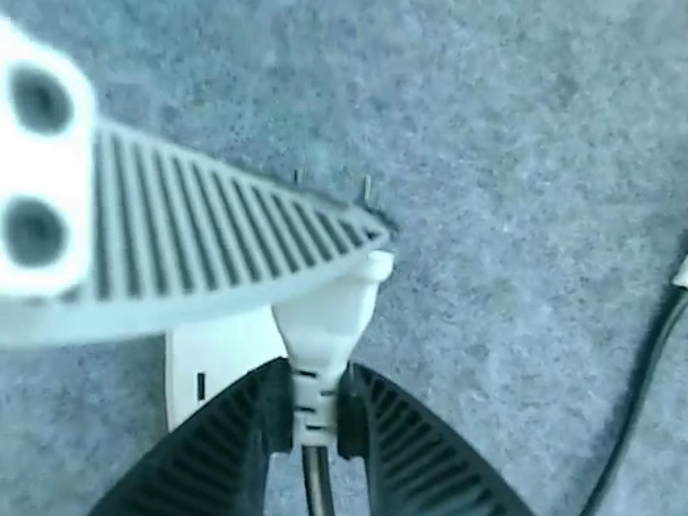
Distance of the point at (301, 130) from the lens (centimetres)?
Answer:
17.5cm.
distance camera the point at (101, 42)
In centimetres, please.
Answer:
17.9cm.
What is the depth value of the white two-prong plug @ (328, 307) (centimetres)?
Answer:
11.0cm.
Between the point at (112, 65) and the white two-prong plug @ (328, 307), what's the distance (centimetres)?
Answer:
11.4cm.
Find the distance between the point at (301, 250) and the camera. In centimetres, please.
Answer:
9.2cm.
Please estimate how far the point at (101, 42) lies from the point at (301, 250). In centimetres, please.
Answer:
12.5cm.
